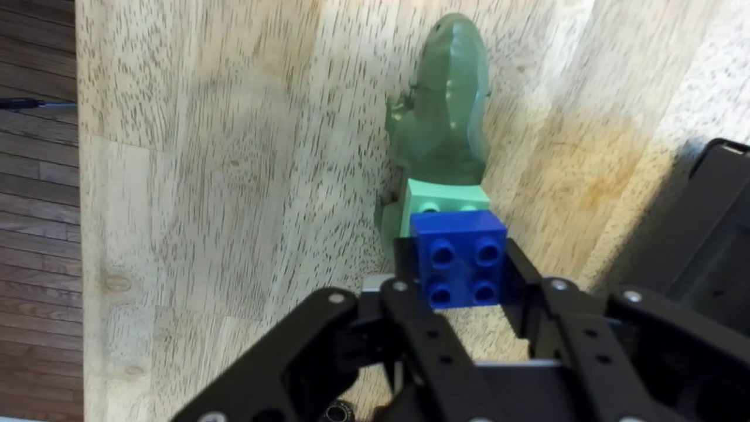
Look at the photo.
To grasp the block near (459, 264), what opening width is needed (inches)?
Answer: 1.2 in.
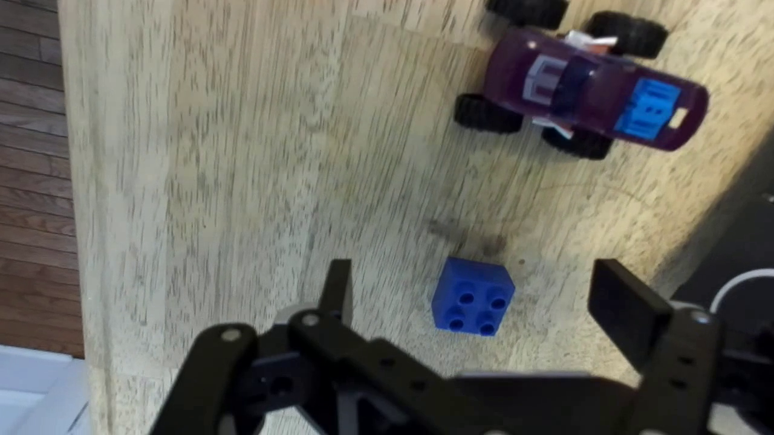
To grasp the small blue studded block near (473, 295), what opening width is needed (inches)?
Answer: 1.5 in.
